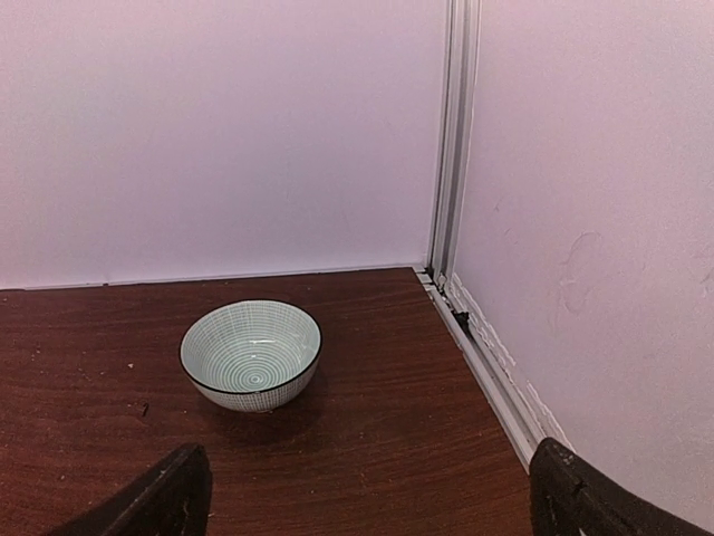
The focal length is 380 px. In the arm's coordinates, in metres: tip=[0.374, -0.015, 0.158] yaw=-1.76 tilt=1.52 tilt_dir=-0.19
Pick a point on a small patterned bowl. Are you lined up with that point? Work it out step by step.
Small patterned bowl: pixel (251, 352)
Spot straight below the gripper: below the picture
Gap right in the picture ≈ -0.099 m
Gap up in the picture ≈ 0.188 m
Picture right, in the arm's axes = (cos(yaw), sin(yaw)) = (cos(-1.76), sin(-1.76)) = (-0.188, -0.982)
Picture up, in the arm's axes = (-sin(yaw), cos(yaw)) = (0.982, -0.188)
Move = gap right · picture right + gap up · picture up = -0.099 · (-0.188, -0.982) + 0.188 · (0.982, -0.188) = (0.203, 0.062) m
Target = tip + move = (0.374, -0.015) + (0.203, 0.062) = (0.577, 0.047) m
Distance to move = √(0.203² + 0.062²) = 0.212 m
Lined up (within 0.02 m)? 0.212 ≥ 0.02, so no
